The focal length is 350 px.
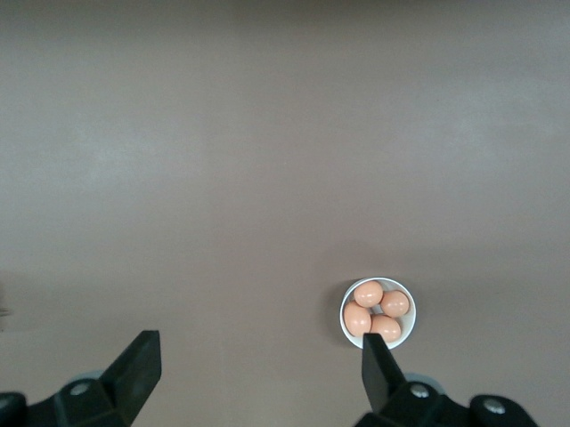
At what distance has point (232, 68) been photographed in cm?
54.1

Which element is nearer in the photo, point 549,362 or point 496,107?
point 496,107

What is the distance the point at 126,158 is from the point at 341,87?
363 millimetres

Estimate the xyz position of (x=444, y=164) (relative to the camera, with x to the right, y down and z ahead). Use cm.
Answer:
(25.6, -8.3, 55.7)

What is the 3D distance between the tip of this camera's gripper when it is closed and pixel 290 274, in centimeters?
40.8

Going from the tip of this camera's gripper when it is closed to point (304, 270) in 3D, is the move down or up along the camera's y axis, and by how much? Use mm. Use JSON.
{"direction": "down", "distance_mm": 33}

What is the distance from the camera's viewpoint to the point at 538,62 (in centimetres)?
54.5

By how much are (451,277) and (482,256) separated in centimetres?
6.3

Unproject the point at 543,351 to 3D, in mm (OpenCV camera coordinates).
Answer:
(440, 235, 586)

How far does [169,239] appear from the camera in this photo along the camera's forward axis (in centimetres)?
56.3

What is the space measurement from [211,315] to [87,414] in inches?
19.59

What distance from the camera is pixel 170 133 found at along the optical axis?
0.55 metres

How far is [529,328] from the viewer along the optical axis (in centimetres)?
58.2

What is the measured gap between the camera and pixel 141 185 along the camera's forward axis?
0.56m

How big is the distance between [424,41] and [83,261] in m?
0.66

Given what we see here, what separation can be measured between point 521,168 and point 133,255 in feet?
2.14

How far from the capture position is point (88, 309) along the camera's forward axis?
1.875 ft

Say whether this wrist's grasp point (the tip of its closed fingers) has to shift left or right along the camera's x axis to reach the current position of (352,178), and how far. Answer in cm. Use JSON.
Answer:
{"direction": "right", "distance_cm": 11.6}

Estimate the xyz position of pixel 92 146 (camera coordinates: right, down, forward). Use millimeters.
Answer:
(-313, -110, 549)

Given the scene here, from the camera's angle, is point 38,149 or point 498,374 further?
point 498,374

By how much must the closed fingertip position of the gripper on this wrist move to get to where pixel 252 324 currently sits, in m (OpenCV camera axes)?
(-0.047, 0.123, 0.412)

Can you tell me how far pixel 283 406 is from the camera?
23.13 inches

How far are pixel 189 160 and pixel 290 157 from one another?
0.16 m

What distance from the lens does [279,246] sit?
56.6 cm

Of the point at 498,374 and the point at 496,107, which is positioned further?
the point at 498,374
